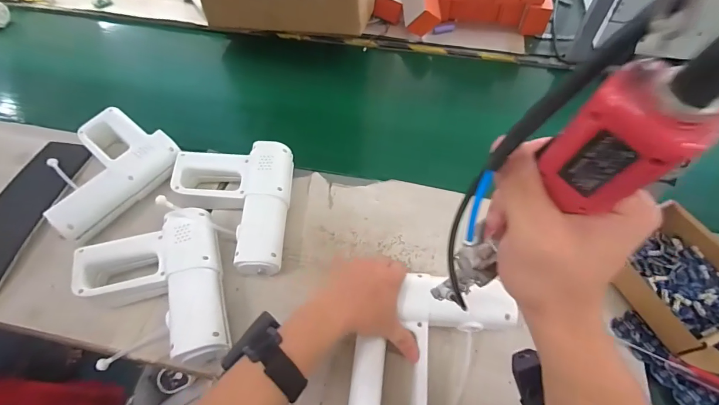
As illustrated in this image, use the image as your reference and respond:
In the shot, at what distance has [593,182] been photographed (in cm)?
16.1

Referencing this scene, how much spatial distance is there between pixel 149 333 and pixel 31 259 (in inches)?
9.44

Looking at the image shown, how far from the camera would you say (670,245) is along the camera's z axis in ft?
1.697

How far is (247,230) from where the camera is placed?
53.2 cm

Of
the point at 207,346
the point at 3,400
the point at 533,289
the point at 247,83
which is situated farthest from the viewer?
the point at 247,83

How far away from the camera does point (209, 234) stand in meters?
0.526

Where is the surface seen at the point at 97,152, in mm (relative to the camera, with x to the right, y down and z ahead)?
(-454, -87, 638)

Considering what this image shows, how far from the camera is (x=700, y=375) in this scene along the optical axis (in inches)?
17.11

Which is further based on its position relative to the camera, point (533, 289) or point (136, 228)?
point (136, 228)

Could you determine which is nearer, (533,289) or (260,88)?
(533,289)

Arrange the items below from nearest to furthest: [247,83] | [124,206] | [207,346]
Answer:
[207,346], [124,206], [247,83]

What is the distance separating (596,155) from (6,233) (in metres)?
0.774

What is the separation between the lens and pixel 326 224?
23.02 inches

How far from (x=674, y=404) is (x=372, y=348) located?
36.3cm

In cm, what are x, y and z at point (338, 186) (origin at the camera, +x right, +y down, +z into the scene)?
(-3.5, -2.7, 61.5)

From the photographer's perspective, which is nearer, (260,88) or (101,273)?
(101,273)

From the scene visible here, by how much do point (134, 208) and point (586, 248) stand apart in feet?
2.106

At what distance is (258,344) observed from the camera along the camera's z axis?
37.1 centimetres

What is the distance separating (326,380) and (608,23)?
2.833 ft

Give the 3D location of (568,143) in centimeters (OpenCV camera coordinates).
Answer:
(9.3, -2.6, 16.3)

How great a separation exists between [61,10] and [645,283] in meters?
1.530

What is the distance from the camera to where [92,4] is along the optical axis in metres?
1.004

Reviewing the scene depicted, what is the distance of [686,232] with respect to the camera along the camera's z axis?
0.528 metres
